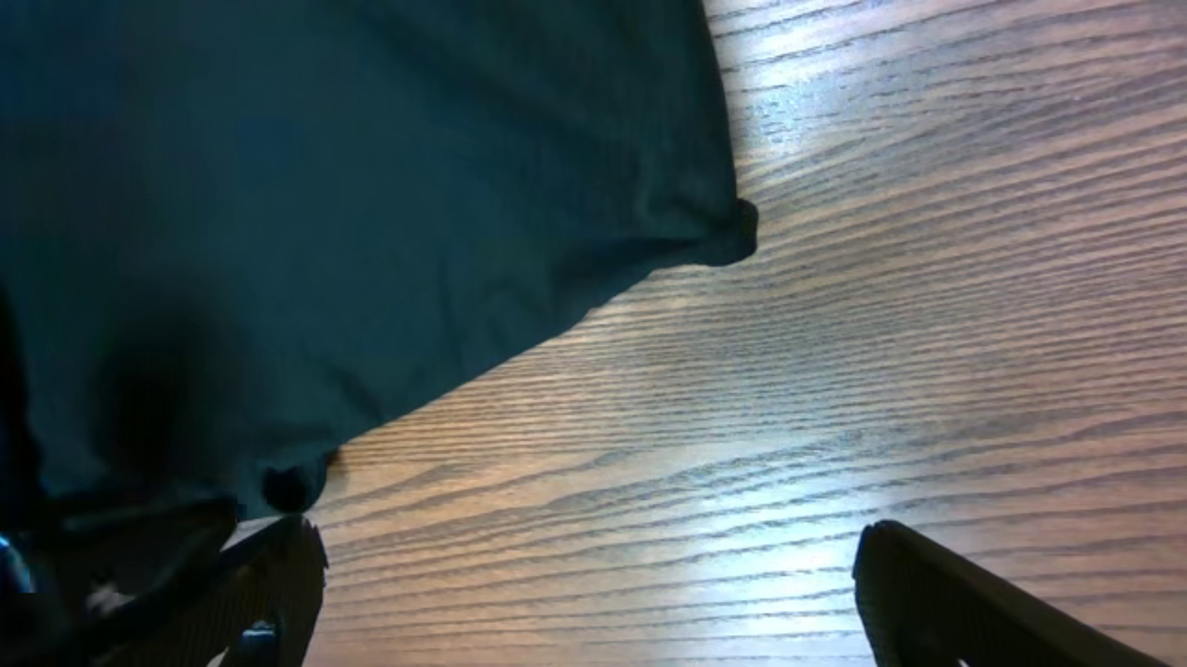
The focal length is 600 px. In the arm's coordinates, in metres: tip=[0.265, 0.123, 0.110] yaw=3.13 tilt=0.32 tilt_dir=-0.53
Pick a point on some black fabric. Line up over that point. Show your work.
Black fabric: at (340, 191)
Going straight down, the gripper lands at: (689, 342)
Offset right in the picture ≈ -0.138 m
Offset up in the picture ≈ 0.048 m
Picture right, in the arm's axes = (cos(yaw), sin(yaw)) = (cos(3.13), sin(3.13)) = (-1.000, 0.012)
Picture up, in the arm's axes = (-sin(yaw), cos(yaw)) = (-0.012, -1.000)
Move = offset right · picture right + offset up · picture up = -0.138 · (-1.000, 0.012) + 0.048 · (-0.012, -1.000) = (0.137, -0.050) m
Goal = tip + move = (0.265, 0.123) + (0.137, -0.050) = (0.402, 0.073) m
Length of the move = √(0.137² + (-0.050)²) = 0.146 m
Already lined up (within 0.02 m)? 0.146 ≥ 0.02, so no
